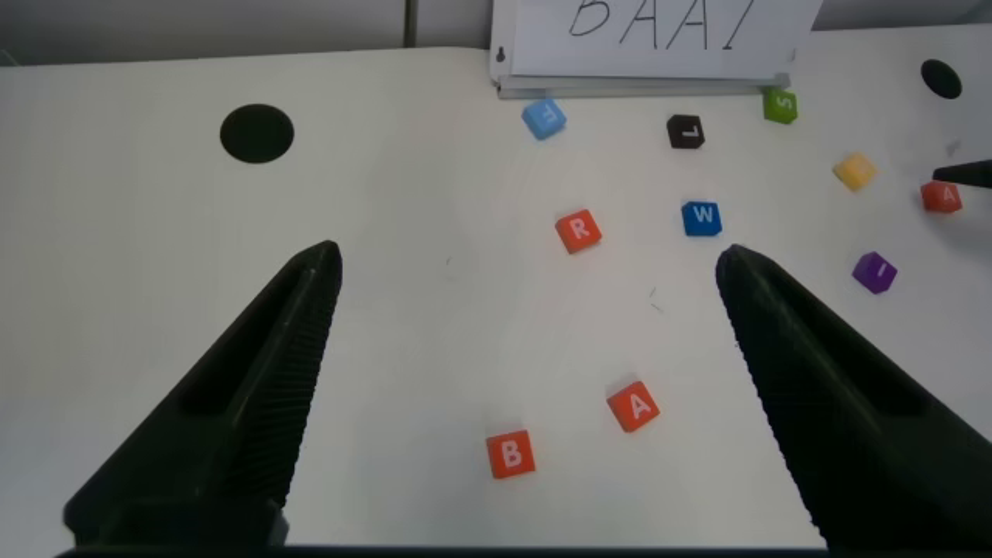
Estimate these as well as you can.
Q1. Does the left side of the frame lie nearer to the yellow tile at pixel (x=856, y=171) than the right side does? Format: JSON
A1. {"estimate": "no"}

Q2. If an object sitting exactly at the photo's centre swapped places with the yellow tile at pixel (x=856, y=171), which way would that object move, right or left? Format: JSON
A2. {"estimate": "right"}

